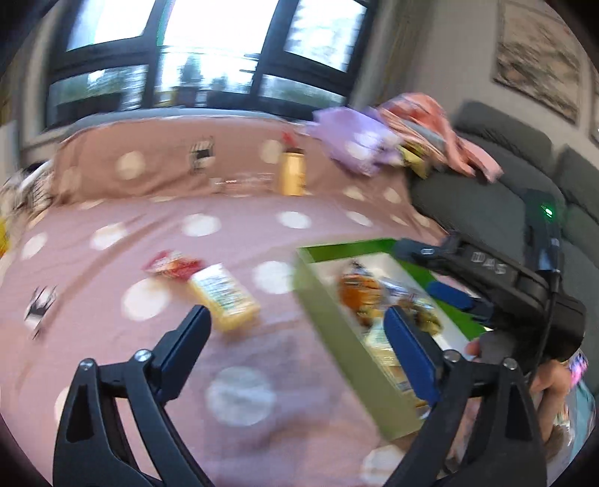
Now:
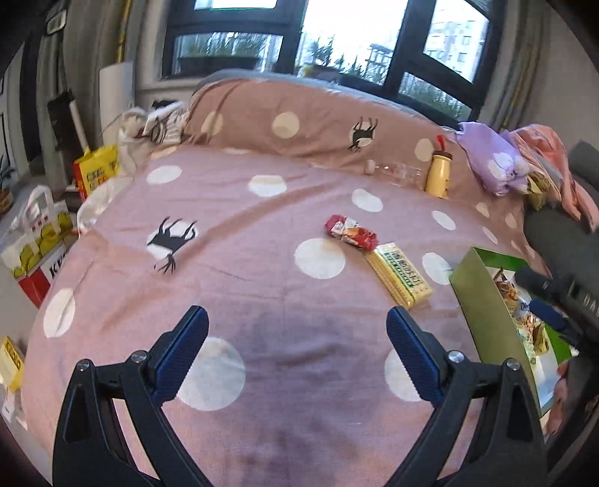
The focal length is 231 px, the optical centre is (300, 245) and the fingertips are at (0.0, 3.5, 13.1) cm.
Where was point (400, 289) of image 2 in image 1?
[219, 313]
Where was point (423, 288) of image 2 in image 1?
[248, 305]
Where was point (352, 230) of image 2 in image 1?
[172, 263]
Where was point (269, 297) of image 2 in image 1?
[104, 347]
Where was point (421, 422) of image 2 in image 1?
[266, 441]
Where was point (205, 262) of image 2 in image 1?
[59, 325]
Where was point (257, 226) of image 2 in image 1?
[96, 280]
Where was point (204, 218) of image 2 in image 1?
[59, 284]
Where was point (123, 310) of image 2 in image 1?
[20, 378]
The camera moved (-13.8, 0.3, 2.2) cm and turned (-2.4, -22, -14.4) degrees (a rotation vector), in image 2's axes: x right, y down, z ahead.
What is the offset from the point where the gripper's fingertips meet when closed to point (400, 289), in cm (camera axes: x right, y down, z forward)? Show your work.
Match in image 1: (219, 313)
Lens distortion: too large to triangulate
Depth by eye: about 26.4 cm
Right of the camera: about 12.5 cm
Down from the camera: about 5.5 cm
Offset = (right, down, depth) - fingertips = (12.5, 5.5, 26.4) - (0.0, 3.5, 13.1) = (12.5, 2.0, 13.3) cm
If I closed now, would that point be between the fingertips? no
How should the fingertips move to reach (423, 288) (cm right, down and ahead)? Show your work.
Match in image 1: (248, 305)
Lens distortion: too large to triangulate
Depth by eye: about 27.3 cm
Right of the camera: about 16.6 cm
Down from the camera: about 5.8 cm
Offset = (right, down, depth) - fingertips = (16.6, 5.8, 27.3) - (0.0, 3.5, 13.1) = (16.6, 2.3, 14.2) cm
If I closed now, would that point be between the fingertips? no
